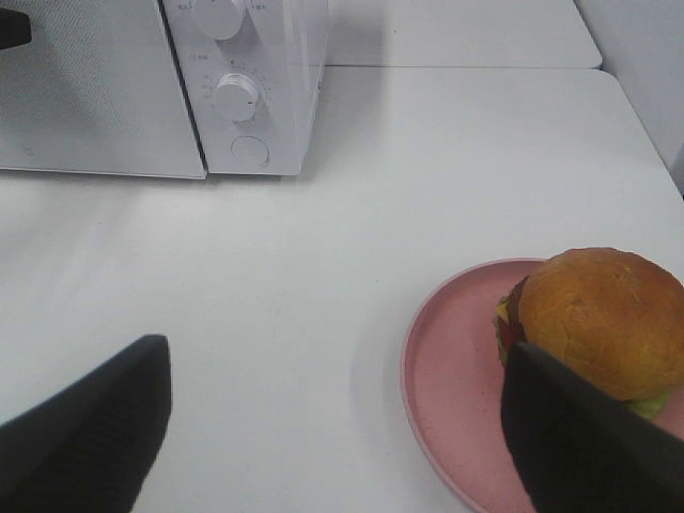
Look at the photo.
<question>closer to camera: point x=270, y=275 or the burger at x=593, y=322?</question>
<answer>the burger at x=593, y=322</answer>
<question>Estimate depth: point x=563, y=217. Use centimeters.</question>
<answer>48.7 centimeters</answer>
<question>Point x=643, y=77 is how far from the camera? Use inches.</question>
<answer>23.4 inches</answer>
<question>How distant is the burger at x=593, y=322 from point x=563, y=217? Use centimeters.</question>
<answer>20.9 centimeters</answer>
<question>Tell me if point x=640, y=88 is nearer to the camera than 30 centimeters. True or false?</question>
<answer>false</answer>
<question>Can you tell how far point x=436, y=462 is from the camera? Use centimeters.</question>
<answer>31.9 centimeters</answer>
